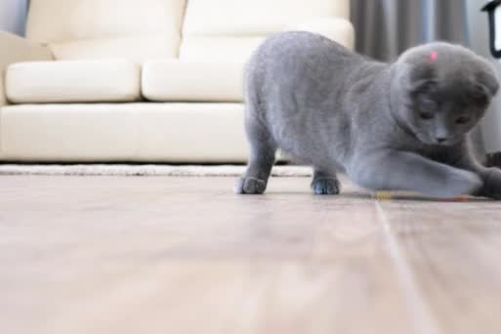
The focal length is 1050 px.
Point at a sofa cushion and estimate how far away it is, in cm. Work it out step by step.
Location: (72, 81)
Endpoints: (6, 83), (140, 80)
Apparent size = sqrt((140 - 6)^2 + (83 - 80)^2) = 134 px
True size: about 60.0 cm
Depth = focal length * true size / apparent size = 1050 * 60.0 / 134 = 470.1 cm
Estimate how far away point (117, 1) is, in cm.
568.5
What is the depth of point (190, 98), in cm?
456.1
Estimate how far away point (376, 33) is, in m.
6.20
